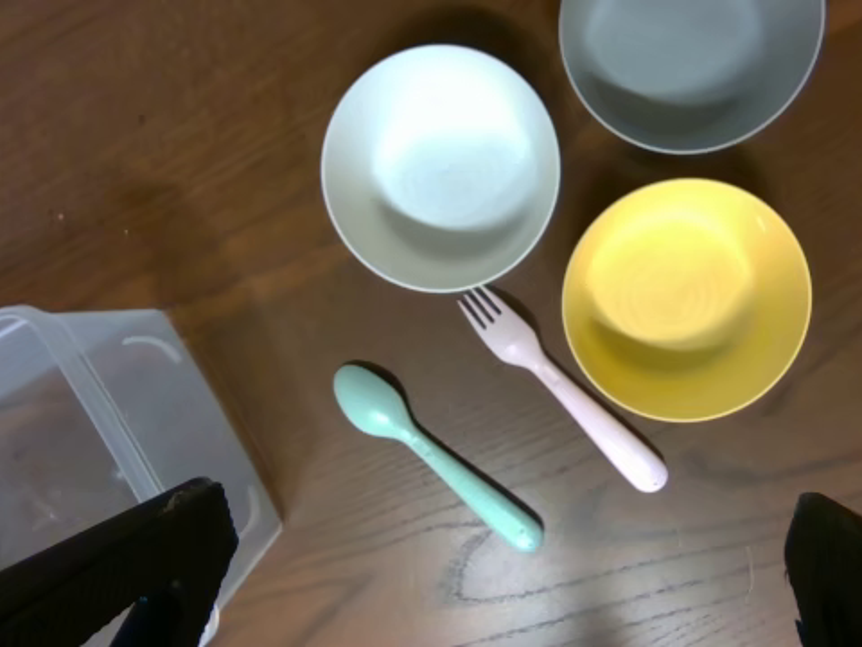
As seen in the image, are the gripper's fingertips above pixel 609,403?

no

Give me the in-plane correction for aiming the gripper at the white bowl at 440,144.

1.4 in left / 1.0 in up

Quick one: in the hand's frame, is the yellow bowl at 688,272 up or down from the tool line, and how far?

1.5 in down

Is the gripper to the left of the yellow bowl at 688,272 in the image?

yes

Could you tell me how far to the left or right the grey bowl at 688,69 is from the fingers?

3.9 in right

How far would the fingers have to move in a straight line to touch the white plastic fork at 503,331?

9.4 in

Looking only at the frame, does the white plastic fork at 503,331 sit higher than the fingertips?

yes

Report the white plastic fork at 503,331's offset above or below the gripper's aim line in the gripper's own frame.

2.8 in down

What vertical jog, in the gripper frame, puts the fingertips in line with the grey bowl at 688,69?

2.6 in up

